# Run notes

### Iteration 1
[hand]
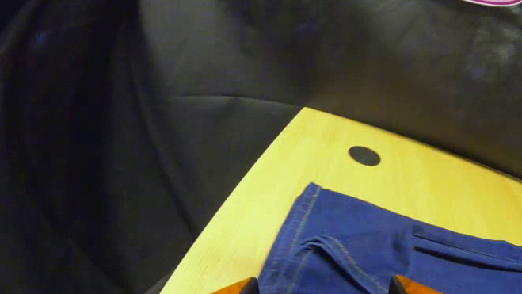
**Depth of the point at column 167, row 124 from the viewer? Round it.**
0.55 meters

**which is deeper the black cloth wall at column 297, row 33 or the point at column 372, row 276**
The black cloth wall at column 297, row 33

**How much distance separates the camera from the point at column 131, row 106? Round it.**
0.48 meters


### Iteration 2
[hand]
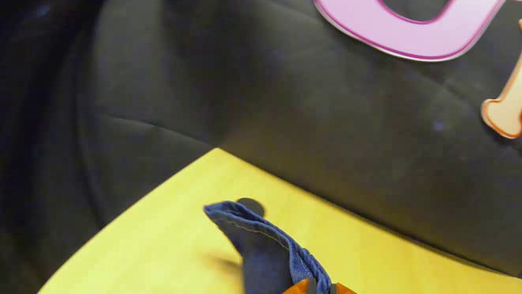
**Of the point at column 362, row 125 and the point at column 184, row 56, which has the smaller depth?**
The point at column 362, row 125

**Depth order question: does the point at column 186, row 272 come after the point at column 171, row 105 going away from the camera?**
Nope

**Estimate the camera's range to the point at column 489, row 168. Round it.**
0.32 meters

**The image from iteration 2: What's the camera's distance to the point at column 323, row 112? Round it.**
0.42 meters


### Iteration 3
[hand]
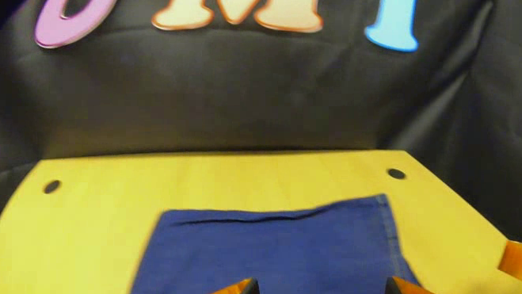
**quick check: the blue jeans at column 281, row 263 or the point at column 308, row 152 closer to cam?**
The blue jeans at column 281, row 263

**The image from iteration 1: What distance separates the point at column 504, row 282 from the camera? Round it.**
0.14 meters

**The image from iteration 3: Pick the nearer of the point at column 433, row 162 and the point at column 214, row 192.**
The point at column 214, row 192

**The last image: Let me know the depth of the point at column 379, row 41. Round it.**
0.53 meters

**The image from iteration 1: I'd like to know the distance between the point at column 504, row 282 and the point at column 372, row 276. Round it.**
0.18 meters

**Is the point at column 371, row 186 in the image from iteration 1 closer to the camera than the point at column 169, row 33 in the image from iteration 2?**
Yep

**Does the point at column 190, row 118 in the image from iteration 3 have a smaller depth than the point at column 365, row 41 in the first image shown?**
Nope

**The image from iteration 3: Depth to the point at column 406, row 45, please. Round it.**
0.54 meters

